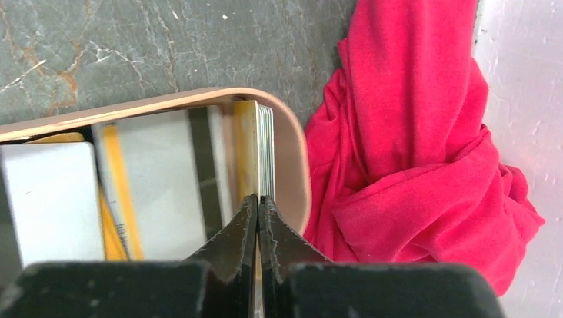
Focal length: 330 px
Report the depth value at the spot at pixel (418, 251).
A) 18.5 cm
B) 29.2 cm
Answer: A) 18.5 cm
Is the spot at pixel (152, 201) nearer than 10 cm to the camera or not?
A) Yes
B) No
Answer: B) No
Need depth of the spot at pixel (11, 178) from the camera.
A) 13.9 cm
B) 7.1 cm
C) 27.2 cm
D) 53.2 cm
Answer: A) 13.9 cm
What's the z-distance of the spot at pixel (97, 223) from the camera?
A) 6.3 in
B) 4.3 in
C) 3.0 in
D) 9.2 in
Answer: A) 6.3 in
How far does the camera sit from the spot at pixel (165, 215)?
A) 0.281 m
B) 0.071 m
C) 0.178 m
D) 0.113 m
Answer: C) 0.178 m
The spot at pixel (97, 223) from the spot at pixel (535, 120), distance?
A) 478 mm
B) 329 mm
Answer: B) 329 mm
